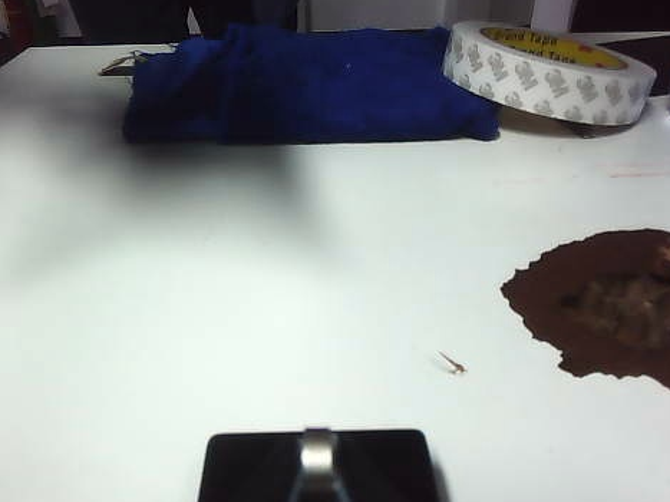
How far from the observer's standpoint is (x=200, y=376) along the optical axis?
0.624 ft

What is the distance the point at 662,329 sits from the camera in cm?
21.4

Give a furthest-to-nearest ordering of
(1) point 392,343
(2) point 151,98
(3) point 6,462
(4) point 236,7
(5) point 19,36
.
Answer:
(5) point 19,36
(4) point 236,7
(2) point 151,98
(1) point 392,343
(3) point 6,462

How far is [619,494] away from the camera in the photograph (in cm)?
15.9

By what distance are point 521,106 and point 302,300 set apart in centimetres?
18.4

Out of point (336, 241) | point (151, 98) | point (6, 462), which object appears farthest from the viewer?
point (151, 98)

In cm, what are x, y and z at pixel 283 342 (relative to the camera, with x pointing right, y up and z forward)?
(-1.6, -2.9, 20.4)

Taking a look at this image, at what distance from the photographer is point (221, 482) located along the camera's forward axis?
13.4cm

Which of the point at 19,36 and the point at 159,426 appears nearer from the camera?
the point at 159,426

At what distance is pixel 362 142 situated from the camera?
34.3 centimetres

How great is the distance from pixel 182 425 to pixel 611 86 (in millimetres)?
272

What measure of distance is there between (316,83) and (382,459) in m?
0.269

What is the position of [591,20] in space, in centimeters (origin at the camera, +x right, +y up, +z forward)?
(34.8, 31.2, 92.3)

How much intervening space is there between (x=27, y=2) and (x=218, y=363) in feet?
12.261

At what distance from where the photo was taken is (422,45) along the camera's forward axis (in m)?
0.428

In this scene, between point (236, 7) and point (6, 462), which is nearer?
point (6, 462)

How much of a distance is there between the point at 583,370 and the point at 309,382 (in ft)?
0.265

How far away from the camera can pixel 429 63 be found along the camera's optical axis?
0.393 metres

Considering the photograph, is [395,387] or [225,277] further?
[225,277]

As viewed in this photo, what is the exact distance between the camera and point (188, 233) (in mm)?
262

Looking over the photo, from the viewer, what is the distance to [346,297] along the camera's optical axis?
22.4cm

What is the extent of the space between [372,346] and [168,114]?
21.1 cm

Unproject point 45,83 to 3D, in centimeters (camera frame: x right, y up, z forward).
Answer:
(-19.6, 11.3, 44.1)
